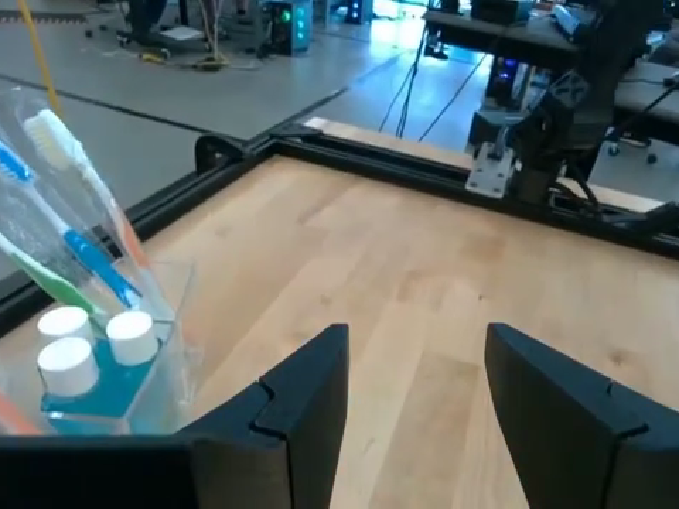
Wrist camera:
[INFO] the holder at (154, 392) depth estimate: 25.6 cm
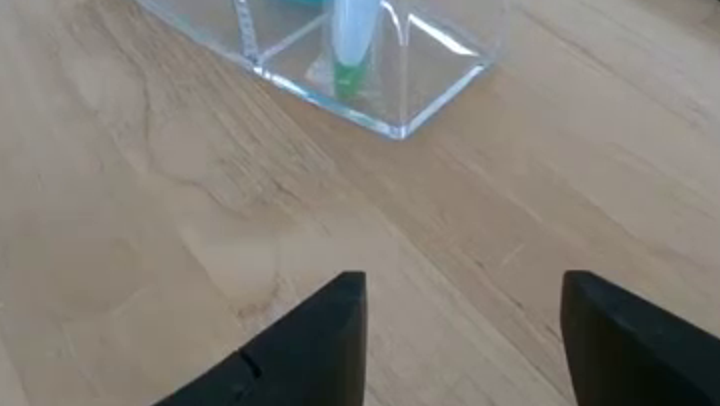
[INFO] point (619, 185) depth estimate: 18.1 cm
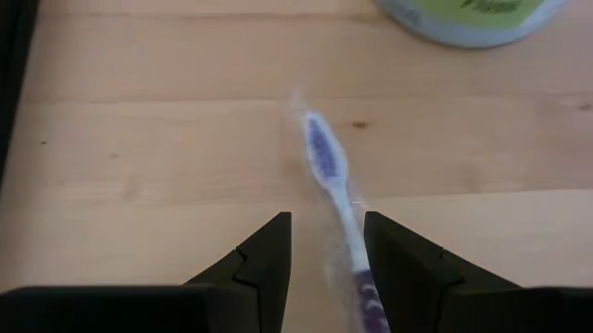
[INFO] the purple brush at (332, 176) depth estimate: 12.1 cm
